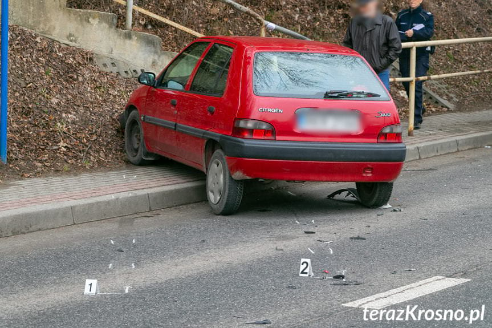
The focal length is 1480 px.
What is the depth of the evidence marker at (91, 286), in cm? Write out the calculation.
Edge pixels: (90, 279), (90, 295)
True span across the view ≈ 10.7 cm
Span in pixels = 295 − 279 = 16 px
Distance = focal length × true span ÷ span in pixels = 1480 × 10.7 ÷ 16 = 989.7 cm
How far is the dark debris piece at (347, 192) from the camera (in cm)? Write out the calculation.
Edge pixels: (326, 196), (359, 198)
True span across the view ≈ 35.5 cm
Span in pixels = √((359 − 326)² + (198 − 196)²) = 33 px
Distance = focal length × true span ÷ span in pixels = 1480 × 35.5 ÷ 33 = 1592.1 cm
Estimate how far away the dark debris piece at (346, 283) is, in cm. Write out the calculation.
Edge pixels: (330, 283), (362, 283)
True span across the view ≈ 21.7 cm
Span in pixels = 362 − 330 = 32 px
Distance = focal length × true span ÷ span in pixels = 1480 × 21.7 ÷ 32 = 1003.6 cm
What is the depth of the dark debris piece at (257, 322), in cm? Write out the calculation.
Edge pixels: (245, 322), (271, 321)
True span across the view ≈ 15.0 cm
Span in pixels = √((271 − 245)² + (322 − 321)²) = 26 px
Distance = focal length × true span ÷ span in pixels = 1480 × 15.0 ÷ 26 = 853.8 cm
